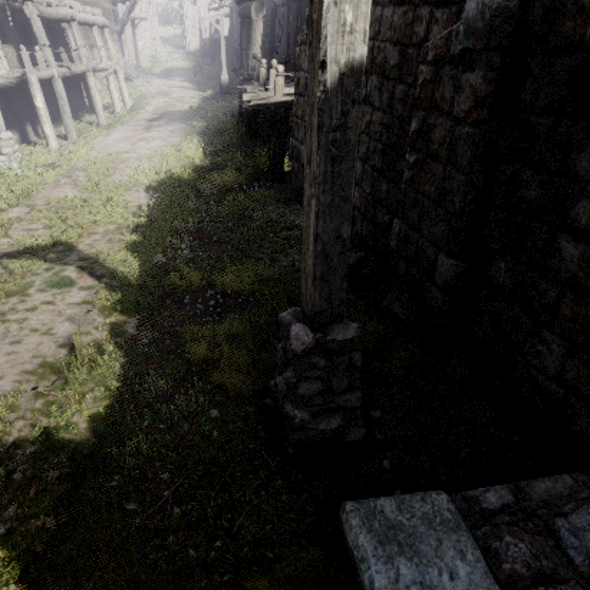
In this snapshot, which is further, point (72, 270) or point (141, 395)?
point (72, 270)

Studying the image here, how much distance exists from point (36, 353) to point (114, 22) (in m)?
40.4

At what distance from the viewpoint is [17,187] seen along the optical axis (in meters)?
11.5

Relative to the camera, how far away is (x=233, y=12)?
155ft

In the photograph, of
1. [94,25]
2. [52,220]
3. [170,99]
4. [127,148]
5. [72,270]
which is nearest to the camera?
[72,270]

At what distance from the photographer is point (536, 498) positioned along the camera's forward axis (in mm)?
3173

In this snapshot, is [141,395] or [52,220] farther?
[52,220]

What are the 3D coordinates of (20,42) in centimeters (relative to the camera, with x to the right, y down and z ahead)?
(-1273, -1155, 2079)

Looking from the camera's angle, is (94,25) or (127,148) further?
(94,25)

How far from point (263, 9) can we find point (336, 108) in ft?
55.2

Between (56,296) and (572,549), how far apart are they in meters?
6.46

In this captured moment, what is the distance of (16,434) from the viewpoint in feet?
13.0

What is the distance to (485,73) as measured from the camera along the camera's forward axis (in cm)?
445

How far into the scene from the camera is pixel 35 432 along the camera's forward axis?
12.8ft

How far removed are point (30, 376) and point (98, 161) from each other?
37.1ft

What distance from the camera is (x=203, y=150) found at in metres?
16.4

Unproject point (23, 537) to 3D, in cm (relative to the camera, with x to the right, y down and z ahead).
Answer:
(-208, 186, 311)

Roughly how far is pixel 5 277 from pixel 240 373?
4.83 metres

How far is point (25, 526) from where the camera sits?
319 centimetres

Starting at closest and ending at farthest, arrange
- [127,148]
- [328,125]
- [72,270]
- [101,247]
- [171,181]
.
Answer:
[328,125], [72,270], [101,247], [171,181], [127,148]

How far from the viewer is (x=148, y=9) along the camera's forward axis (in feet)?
186

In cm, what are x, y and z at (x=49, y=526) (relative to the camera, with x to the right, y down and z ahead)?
(-193, 182, 323)

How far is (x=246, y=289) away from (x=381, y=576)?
181 inches
